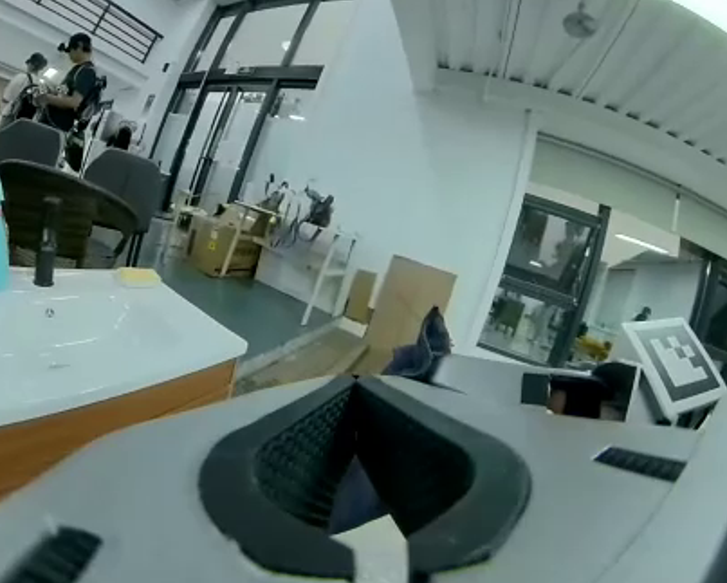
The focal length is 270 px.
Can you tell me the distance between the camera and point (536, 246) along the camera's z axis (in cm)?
238.4

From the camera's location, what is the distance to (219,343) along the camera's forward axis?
0.516 metres

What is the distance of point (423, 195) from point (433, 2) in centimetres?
163.5

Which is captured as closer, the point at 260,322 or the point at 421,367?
the point at 421,367

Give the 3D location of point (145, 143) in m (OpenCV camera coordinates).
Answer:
(-3.969, -2.518, 3.594)

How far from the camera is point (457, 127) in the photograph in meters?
2.244

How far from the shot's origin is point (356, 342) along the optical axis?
2.350m

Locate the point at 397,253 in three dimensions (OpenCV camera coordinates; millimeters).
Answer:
(323, -351, 2523)

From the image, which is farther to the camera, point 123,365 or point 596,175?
point 596,175

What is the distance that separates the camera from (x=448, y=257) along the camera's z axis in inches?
94.75

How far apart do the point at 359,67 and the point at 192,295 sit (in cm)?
291.2

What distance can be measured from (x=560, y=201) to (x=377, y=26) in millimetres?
2892

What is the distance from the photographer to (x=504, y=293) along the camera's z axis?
249.0 cm

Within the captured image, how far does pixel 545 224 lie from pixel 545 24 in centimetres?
175.9

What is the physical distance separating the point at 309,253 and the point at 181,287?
1100 mm

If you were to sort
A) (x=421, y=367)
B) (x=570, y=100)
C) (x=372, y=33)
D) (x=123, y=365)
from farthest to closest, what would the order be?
(x=372, y=33) → (x=570, y=100) → (x=123, y=365) → (x=421, y=367)

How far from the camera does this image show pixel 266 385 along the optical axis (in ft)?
4.423

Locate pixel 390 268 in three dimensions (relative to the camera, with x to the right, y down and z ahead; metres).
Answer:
(0.254, -0.216, 2.536)

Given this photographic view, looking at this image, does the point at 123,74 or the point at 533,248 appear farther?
the point at 123,74

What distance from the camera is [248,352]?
140.1cm

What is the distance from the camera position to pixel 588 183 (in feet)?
7.049

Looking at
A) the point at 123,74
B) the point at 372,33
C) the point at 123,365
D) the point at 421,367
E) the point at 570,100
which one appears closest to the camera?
the point at 421,367

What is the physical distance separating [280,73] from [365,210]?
2.557 meters
